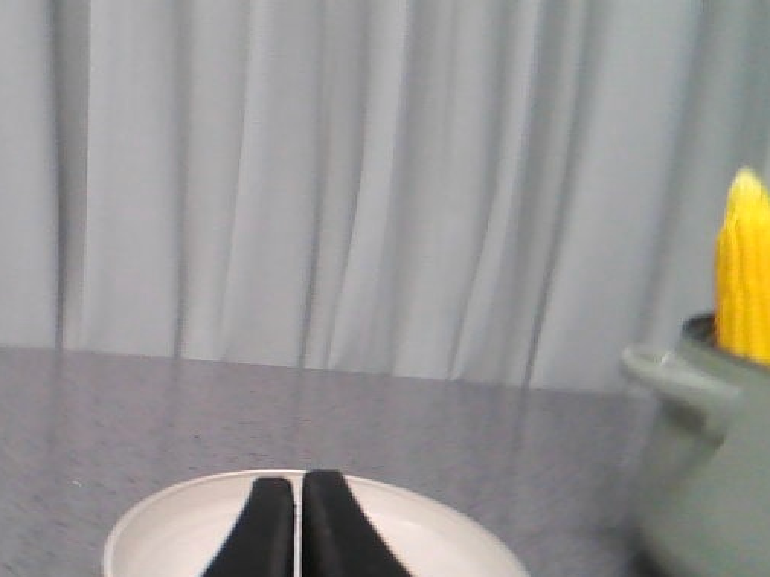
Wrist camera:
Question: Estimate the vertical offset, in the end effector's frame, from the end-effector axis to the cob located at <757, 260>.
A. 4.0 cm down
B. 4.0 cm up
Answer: A

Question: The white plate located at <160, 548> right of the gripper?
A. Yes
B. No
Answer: B

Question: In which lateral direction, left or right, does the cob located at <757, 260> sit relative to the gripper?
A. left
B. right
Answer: B

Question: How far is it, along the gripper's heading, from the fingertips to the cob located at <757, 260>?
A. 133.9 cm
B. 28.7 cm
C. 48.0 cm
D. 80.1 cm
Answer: B

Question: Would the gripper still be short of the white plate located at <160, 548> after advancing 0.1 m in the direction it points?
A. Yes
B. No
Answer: A

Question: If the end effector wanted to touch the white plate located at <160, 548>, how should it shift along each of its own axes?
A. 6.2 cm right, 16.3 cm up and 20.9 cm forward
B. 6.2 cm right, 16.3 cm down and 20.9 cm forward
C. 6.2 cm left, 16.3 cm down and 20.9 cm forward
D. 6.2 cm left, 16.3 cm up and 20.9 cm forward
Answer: C

